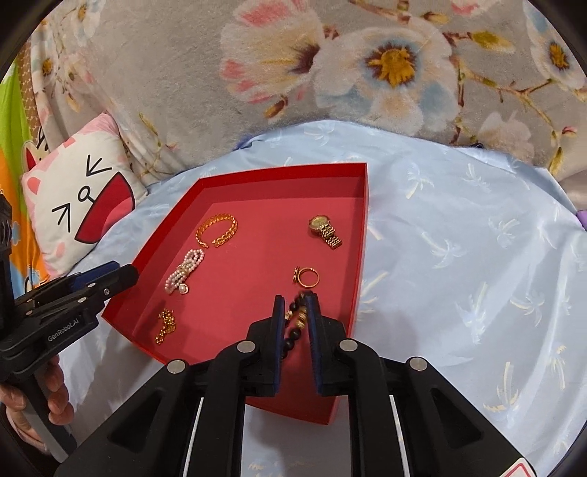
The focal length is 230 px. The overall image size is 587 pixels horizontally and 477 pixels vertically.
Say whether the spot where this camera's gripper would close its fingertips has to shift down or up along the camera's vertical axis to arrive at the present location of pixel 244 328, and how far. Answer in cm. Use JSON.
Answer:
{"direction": "down", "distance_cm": 3.6}

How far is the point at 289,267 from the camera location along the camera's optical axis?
0.730 feet

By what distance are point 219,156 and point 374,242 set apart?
36.6 centimetres

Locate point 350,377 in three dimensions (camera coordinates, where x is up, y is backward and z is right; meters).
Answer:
(-0.045, -0.067, 0.019)

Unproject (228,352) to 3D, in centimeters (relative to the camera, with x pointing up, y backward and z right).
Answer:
(-3.8, -7.3, -2.4)

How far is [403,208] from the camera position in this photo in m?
0.23

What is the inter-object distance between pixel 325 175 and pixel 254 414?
0.819ft

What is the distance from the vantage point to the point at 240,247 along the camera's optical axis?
10.17 inches

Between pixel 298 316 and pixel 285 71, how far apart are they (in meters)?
0.32

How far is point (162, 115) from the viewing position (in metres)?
0.35

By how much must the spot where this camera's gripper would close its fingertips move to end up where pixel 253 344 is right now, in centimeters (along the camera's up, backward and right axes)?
(0.1, 5.2, -1.6)

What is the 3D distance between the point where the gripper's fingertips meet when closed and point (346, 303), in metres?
0.07

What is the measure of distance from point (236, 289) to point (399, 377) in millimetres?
182

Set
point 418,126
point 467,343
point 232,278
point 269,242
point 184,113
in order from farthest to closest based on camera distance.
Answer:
point 184,113
point 418,126
point 269,242
point 232,278
point 467,343

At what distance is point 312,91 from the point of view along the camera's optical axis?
11.12 inches

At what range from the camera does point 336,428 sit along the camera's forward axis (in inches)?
4.63

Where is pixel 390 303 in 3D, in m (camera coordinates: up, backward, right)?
(-0.048, -0.176, 0.080)

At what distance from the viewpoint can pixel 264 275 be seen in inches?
8.81

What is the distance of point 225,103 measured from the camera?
12.77 inches

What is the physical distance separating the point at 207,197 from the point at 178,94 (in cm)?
21.9

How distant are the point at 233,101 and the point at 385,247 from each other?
0.33 m

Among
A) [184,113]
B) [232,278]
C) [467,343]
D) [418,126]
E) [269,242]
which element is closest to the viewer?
[467,343]

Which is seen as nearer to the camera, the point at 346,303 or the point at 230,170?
the point at 346,303

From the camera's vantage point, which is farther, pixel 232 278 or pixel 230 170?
pixel 230 170

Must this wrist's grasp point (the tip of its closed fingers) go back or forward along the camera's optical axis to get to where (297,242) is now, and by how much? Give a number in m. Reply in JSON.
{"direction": "forward", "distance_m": 0.113}

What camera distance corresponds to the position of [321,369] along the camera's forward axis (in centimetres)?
7.1
